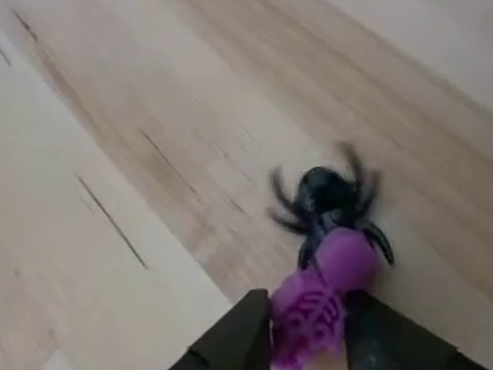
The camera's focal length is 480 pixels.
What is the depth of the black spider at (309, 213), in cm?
11.9
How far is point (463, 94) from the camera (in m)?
0.111
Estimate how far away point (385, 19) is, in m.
0.120
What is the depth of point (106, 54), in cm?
14.4
